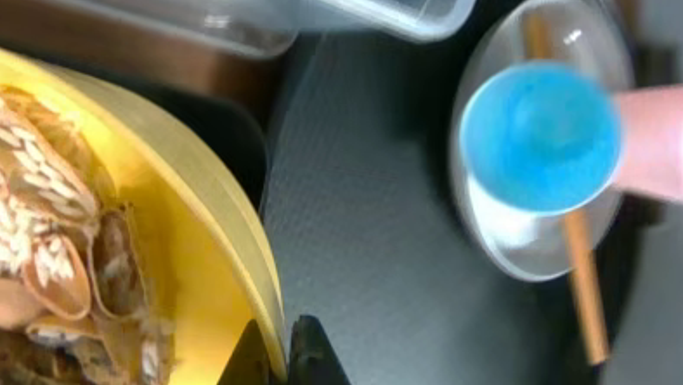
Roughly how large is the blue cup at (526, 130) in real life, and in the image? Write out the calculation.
Real size ≈ 7.4 cm
Opposite edges: (470, 102), (613, 174)
Size in the image = √((613 − 470)² + (174 − 102)²) = 160 px
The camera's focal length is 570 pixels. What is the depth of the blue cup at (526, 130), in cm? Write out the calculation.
Depth = focal length × real size ÷ size in the image = 570 × 7.4 ÷ 160 = 26.4 cm
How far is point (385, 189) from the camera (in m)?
0.313
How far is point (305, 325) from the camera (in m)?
0.088
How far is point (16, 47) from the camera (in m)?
0.204
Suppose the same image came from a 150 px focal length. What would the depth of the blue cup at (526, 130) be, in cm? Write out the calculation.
Depth = focal length × real size ÷ size in the image = 150 × 7.4 ÷ 160 = 6.9 cm
